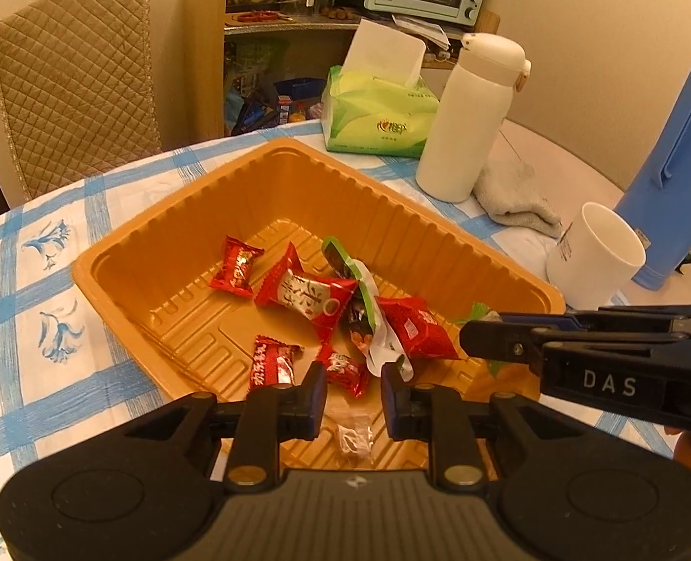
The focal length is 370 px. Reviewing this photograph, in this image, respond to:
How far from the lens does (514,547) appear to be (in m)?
0.039

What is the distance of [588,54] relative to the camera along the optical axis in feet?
2.433

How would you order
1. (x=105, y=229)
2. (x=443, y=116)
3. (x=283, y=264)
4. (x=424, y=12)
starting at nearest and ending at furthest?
1. (x=283, y=264)
2. (x=105, y=229)
3. (x=443, y=116)
4. (x=424, y=12)

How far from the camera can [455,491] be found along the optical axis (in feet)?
0.181

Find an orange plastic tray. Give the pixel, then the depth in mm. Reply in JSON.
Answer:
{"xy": [134, 243], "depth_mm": 221}

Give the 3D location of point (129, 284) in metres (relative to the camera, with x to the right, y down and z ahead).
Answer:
(-0.152, 0.003, 0.228)

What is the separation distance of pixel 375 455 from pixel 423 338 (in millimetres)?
85

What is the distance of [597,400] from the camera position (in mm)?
98

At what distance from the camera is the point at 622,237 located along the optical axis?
302mm

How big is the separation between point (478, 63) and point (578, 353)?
289mm

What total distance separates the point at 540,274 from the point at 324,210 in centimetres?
23.3

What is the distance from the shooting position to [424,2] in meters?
0.871

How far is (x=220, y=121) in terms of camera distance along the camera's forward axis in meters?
0.806

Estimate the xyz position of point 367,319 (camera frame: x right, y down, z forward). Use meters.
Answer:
(0.015, 0.027, 0.252)

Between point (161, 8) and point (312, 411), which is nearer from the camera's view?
point (312, 411)

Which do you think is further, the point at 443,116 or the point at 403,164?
the point at 403,164

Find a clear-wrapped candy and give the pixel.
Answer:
(354,436)

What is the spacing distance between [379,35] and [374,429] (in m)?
0.396

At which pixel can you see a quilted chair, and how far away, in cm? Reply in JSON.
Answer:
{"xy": [69, 86], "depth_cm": 62.5}

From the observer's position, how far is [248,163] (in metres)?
0.283

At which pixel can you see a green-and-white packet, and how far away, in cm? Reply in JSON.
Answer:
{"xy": [365, 293], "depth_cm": 25.7}
